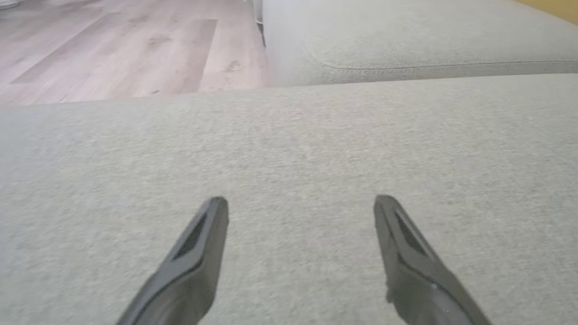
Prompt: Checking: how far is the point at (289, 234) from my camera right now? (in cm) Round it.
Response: 18 cm.

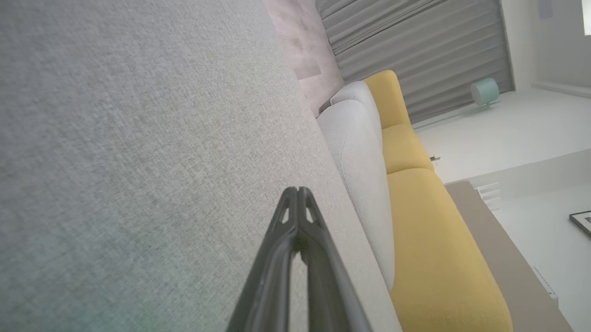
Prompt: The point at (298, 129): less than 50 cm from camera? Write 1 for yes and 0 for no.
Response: 1

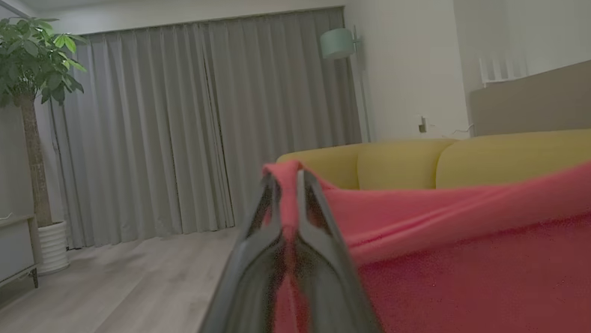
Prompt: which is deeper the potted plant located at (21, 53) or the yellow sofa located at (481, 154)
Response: The potted plant.

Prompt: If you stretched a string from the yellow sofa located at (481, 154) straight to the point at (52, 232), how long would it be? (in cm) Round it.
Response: 287 cm.

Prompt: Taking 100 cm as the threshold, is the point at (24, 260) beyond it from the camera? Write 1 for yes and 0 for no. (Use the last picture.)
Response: 1

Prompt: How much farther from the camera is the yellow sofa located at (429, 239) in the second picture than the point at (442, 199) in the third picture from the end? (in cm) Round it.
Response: 79 cm.

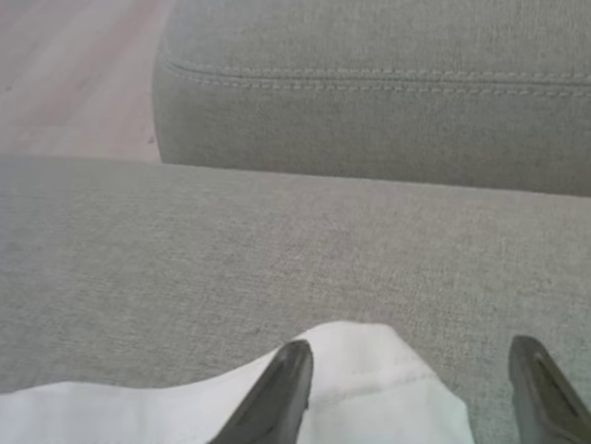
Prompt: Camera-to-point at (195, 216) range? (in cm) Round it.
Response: 20 cm.

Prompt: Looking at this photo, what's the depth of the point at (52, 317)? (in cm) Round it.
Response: 17 cm.

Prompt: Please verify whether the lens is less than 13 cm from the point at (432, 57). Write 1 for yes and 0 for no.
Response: 0

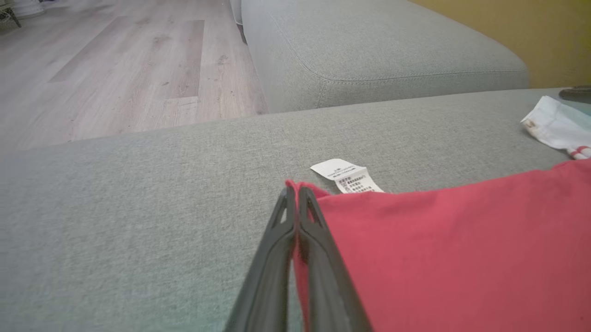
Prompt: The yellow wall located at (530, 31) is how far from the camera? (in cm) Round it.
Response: 50 cm.

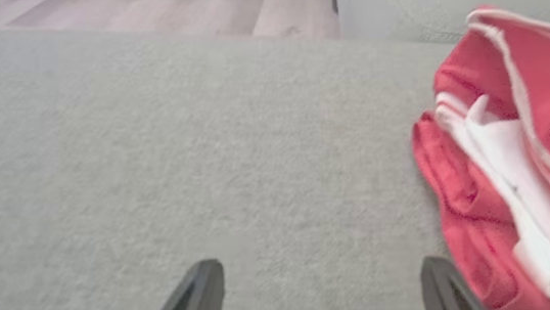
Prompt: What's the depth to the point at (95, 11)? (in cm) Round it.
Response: 171 cm.

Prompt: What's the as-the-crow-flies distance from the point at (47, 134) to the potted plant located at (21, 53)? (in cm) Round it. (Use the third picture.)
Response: 110 cm.

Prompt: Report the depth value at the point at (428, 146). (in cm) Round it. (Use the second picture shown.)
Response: 248 cm.

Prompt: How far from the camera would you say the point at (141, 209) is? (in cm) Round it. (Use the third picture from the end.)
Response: 21 cm.

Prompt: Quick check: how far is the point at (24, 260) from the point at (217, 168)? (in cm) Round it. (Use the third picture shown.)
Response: 170 cm.

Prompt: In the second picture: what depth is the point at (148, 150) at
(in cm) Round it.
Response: 12 cm.

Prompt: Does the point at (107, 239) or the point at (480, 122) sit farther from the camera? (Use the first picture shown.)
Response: The point at (480, 122).

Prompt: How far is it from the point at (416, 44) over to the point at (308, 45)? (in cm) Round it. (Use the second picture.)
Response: 179 cm.

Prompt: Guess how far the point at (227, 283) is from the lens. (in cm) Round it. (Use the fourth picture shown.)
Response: 16 cm.

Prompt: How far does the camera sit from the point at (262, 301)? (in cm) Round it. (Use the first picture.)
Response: 15 cm.

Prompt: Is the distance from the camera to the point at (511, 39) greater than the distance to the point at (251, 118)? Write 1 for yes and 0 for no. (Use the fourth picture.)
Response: 0

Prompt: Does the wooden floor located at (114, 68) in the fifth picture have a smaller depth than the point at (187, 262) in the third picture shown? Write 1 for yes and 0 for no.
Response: 1

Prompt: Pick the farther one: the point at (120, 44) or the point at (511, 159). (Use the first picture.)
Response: The point at (120, 44).

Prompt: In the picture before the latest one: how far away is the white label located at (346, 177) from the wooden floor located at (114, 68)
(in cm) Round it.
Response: 144 cm.

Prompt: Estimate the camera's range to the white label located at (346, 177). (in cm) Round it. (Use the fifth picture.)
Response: 15 cm.

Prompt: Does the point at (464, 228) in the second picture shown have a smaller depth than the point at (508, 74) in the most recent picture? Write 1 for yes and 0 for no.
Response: 0

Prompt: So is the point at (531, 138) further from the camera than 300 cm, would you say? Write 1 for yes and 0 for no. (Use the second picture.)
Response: 0

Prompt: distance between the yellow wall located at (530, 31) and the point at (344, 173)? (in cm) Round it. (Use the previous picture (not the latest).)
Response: 73 cm.

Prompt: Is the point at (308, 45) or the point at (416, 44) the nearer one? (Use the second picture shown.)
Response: The point at (308, 45).

